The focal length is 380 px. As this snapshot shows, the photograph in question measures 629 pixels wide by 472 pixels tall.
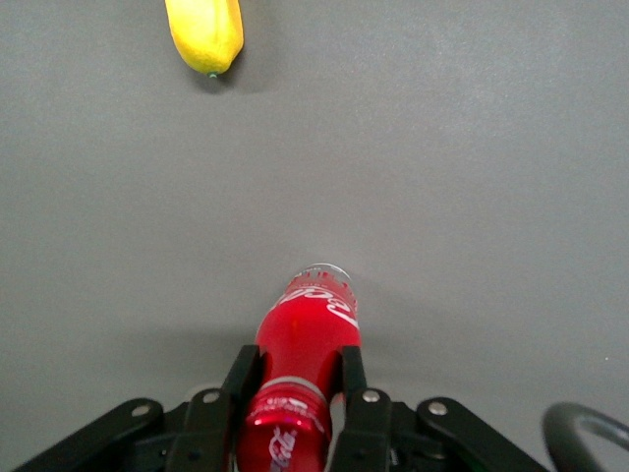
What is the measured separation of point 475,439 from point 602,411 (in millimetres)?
279

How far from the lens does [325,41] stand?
0.27 meters

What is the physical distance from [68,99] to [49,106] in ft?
0.05

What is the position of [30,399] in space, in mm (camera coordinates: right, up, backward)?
(-237, -134, -309)

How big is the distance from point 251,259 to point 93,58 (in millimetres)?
188

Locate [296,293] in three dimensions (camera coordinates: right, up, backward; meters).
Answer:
(-0.011, -0.027, -0.179)

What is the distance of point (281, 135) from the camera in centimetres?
27.6

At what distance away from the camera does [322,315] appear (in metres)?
0.16

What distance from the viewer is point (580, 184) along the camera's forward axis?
10.56 inches

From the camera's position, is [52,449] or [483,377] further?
[483,377]

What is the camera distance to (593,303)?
0.28 metres

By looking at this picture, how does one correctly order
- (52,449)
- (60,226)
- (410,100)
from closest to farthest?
(52,449) → (410,100) → (60,226)

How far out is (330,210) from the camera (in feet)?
0.92

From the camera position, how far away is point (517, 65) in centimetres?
26.2

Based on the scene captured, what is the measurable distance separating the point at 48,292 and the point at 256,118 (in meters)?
0.21

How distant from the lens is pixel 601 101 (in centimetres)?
26.1

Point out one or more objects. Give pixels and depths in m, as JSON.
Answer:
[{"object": "bottle", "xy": [310, 329], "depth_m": 0.147}]

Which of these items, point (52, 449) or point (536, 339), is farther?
point (536, 339)
